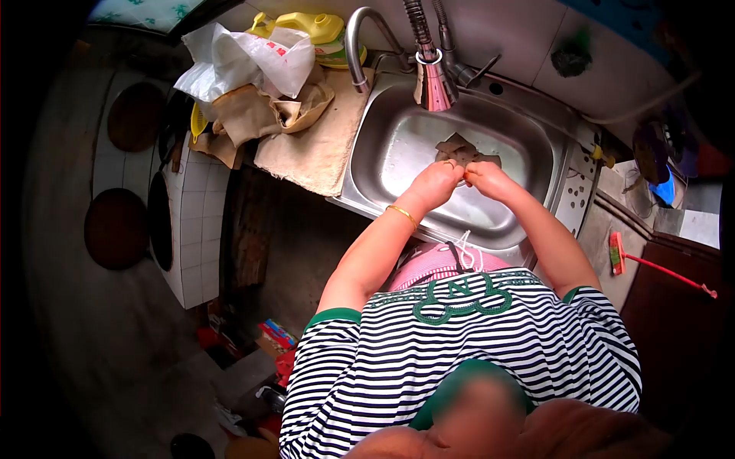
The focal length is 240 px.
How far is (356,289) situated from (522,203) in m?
0.304

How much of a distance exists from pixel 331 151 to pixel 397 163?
0.694 ft

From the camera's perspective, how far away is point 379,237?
37.2 cm

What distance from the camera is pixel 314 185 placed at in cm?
57.5

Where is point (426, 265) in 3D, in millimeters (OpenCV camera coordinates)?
(79, 62, 392)

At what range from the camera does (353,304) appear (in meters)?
0.299

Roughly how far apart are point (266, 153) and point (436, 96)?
1.852ft

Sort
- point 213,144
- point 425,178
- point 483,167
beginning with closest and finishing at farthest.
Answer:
point 483,167 < point 425,178 < point 213,144

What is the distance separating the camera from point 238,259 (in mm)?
1446

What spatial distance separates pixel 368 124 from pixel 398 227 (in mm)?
313

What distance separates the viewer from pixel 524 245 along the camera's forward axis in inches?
17.96

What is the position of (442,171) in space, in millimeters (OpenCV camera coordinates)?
(117, -109, 427)

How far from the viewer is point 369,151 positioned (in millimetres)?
598

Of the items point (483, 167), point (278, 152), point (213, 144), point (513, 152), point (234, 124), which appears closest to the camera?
point (483, 167)

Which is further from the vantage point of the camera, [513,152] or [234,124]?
[513,152]

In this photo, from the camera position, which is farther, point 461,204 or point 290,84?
point 461,204

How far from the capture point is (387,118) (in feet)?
1.960

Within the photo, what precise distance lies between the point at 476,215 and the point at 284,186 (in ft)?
4.929

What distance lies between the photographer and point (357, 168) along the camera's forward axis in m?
0.580

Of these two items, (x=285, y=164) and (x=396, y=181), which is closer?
(x=285, y=164)

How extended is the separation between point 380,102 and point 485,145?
12.34 inches

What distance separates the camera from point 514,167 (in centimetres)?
56.8

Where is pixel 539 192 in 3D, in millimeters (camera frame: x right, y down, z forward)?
(385, -88, 471)
